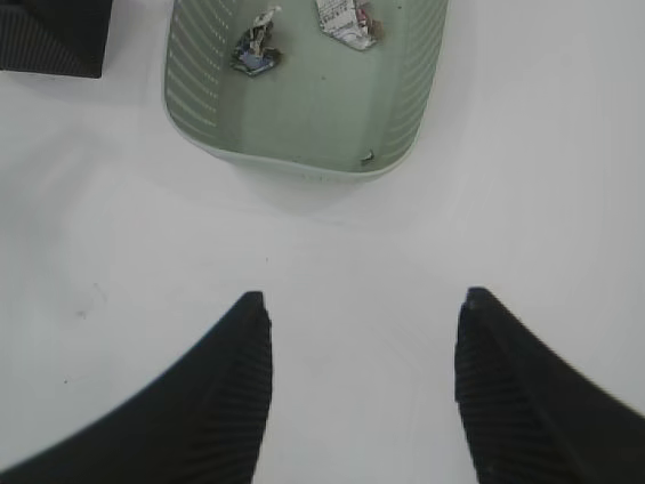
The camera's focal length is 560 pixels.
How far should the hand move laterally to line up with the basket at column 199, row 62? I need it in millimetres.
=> left by 100
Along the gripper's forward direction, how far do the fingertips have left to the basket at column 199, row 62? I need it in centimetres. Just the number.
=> 26.8
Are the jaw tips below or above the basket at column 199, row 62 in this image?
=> below
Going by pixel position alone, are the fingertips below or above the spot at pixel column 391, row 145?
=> below
